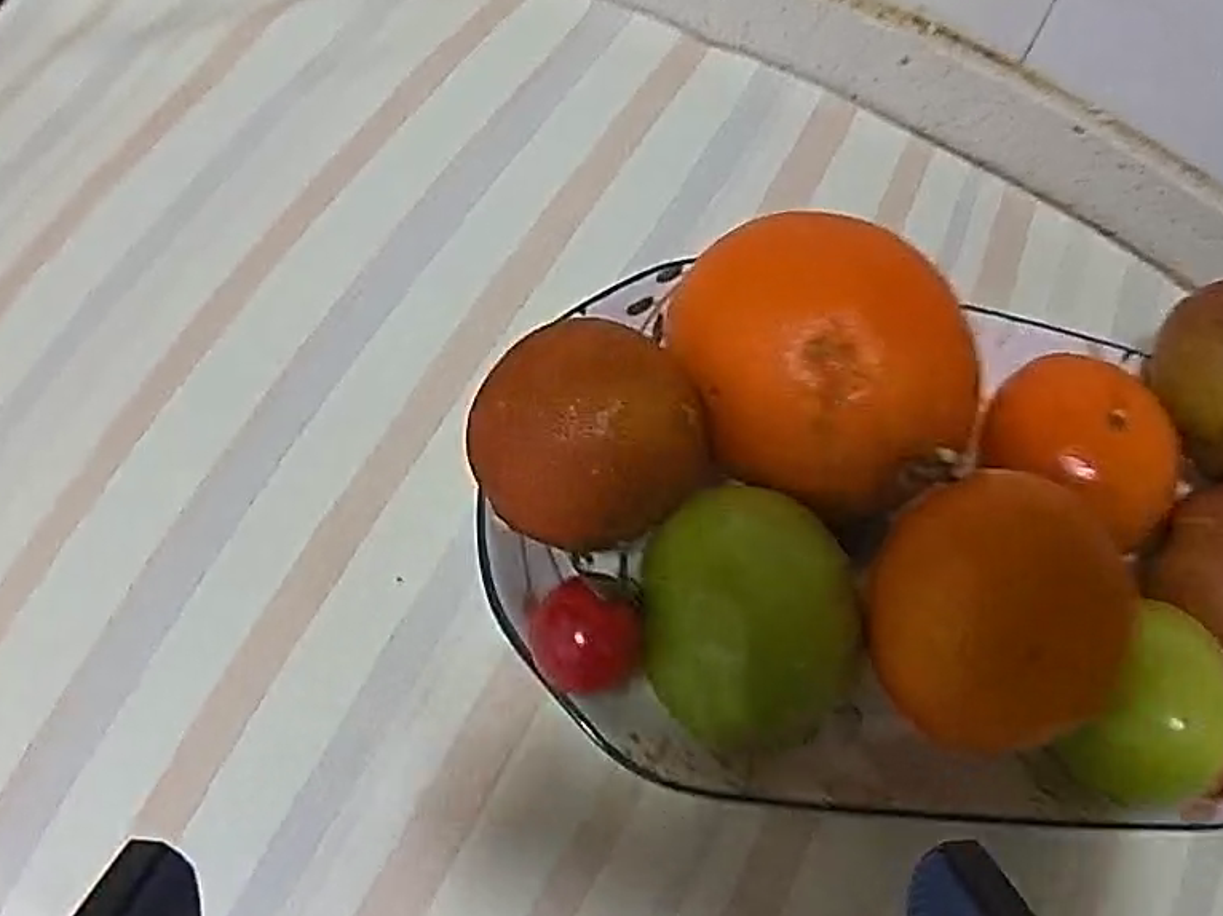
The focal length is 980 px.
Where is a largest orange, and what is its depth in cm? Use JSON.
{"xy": [821, 339], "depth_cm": 21.1}
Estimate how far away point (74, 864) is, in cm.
23.2
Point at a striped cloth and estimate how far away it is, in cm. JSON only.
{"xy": [40, 519], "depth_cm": 26.7}
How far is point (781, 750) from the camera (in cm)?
22.6
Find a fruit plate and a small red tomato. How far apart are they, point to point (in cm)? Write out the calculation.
Fruit plate: pixel (864, 763), depth ≈ 23.5 cm
Small red tomato: pixel (581, 626), depth ≈ 21.6 cm
Offset in the image plane ≈ 8.1 cm
Depth offset = 23.5 - 21.6 = 1.9 cm
Distance = sqrt(offset in the image plane^2 + depth offset^2) = sqrt(8.1^2 + 1.9^2) = 8.3 cm
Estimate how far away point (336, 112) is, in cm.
32.9
